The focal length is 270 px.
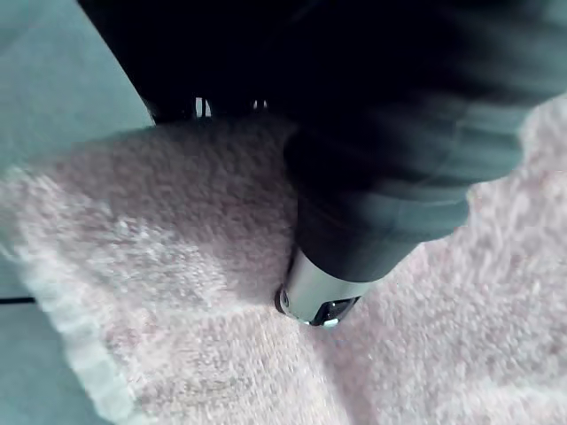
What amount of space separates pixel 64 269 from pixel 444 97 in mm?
170

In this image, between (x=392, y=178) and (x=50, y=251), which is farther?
(x=50, y=251)

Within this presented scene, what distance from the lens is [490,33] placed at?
0.069m

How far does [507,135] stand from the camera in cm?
8.3

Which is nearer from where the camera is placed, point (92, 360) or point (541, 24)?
point (541, 24)

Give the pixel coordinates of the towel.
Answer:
(176,266)

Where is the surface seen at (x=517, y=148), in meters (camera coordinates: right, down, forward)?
(0.076, -0.024, 0.089)

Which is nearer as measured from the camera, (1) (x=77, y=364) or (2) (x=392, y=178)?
(2) (x=392, y=178)

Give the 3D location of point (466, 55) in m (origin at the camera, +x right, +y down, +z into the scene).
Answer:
(0.044, -0.042, 0.067)

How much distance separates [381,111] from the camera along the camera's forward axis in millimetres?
81

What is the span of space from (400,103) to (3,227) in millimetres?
167

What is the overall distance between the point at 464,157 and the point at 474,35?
0.032 m

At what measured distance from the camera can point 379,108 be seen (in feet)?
0.266

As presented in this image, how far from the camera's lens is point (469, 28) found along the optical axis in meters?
0.068

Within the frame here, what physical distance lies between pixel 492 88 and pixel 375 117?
2.9 centimetres

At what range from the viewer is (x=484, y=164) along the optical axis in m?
0.088

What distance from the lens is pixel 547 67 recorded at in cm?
6.8

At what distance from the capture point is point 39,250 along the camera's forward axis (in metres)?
0.122
